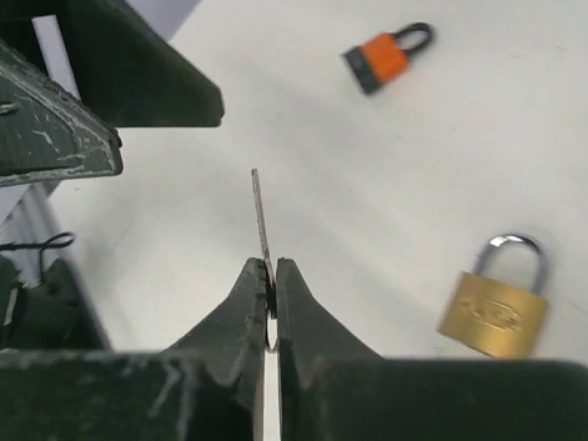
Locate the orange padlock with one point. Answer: [388, 55]
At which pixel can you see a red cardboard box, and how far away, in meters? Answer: no red cardboard box in view
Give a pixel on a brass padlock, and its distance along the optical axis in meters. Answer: [494, 306], 0.263 m
